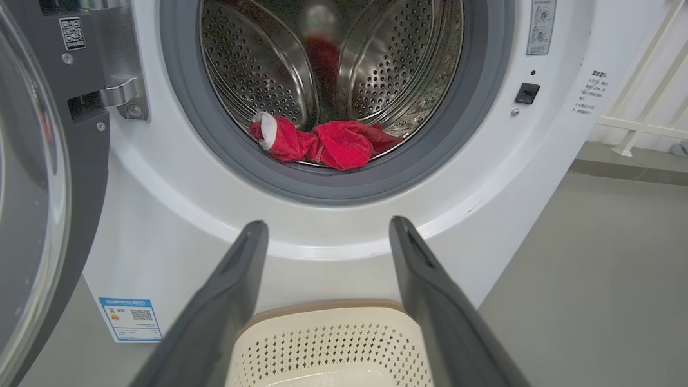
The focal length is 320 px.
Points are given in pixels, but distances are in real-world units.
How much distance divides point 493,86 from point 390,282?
286 mm

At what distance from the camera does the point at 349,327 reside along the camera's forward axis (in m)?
0.48

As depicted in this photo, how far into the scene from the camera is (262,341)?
0.43m

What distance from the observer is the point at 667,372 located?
58.6 centimetres

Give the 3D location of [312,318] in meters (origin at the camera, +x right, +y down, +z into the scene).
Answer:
(-0.045, 0.174, 0.453)

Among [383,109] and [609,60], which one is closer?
[609,60]

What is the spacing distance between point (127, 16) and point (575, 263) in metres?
1.00

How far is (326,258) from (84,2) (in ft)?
1.12

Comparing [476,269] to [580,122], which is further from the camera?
[476,269]

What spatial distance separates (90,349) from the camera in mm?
448

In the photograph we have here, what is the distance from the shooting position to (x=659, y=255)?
0.89 metres

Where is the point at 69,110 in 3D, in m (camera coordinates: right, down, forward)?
(-0.189, -0.057, 0.204)

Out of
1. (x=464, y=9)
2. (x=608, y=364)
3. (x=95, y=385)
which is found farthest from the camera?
(x=608, y=364)

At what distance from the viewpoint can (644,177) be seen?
47.34 inches

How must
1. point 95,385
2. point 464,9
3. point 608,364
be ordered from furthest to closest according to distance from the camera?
point 608,364 > point 95,385 > point 464,9

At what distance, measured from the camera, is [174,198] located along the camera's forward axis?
0.33 m

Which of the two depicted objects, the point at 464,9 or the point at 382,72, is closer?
the point at 464,9

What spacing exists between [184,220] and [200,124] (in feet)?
0.35

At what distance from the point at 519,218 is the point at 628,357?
454mm

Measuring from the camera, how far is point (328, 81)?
618mm

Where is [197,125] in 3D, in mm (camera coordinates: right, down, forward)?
(-140, -64, 293)

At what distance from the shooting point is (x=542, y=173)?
37.9 cm

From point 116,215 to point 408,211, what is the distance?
1.068 ft
